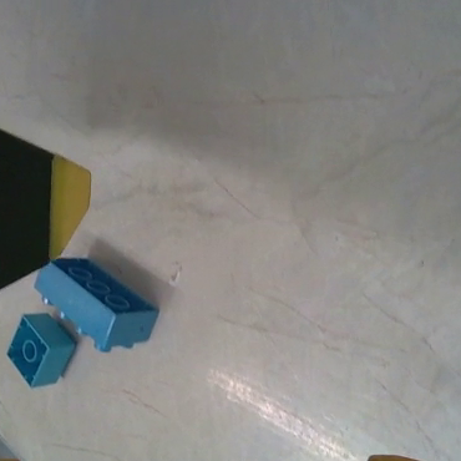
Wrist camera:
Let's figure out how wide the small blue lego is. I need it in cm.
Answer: 3.7 centimeters
